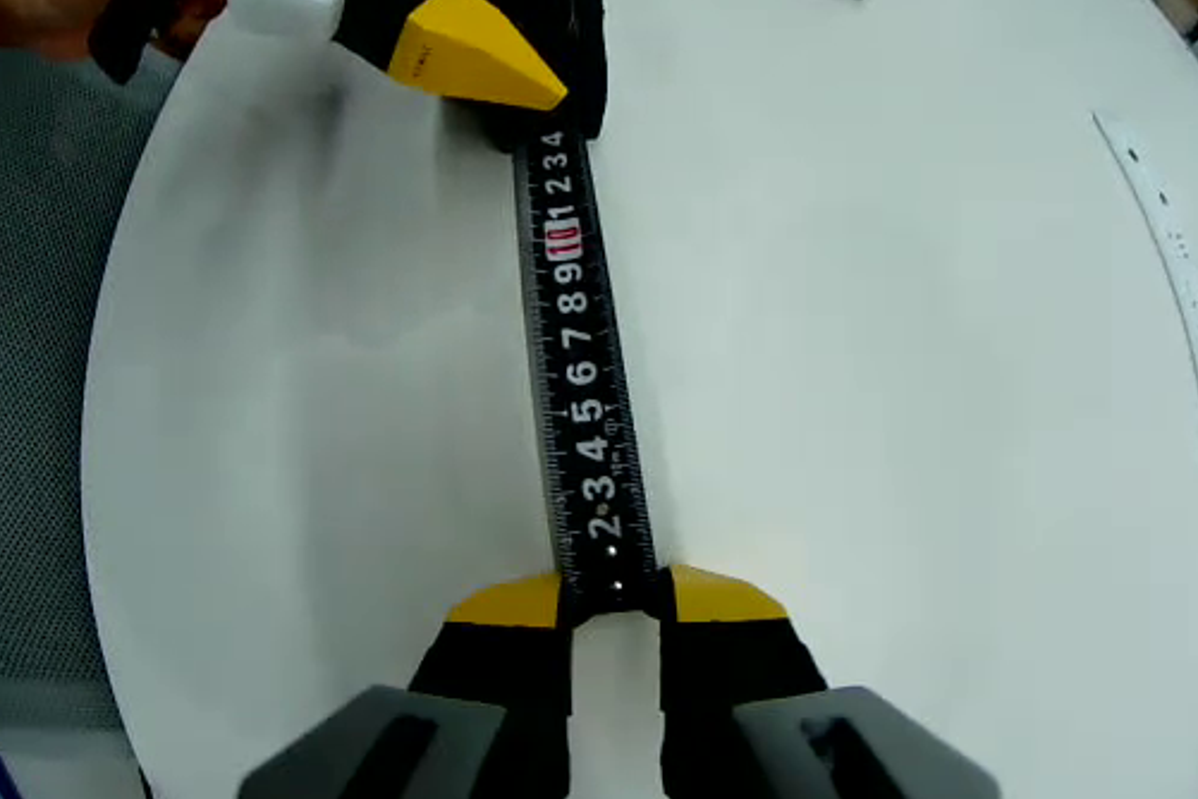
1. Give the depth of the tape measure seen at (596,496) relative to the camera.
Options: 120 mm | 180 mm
120 mm
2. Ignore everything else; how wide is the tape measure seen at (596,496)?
23 mm
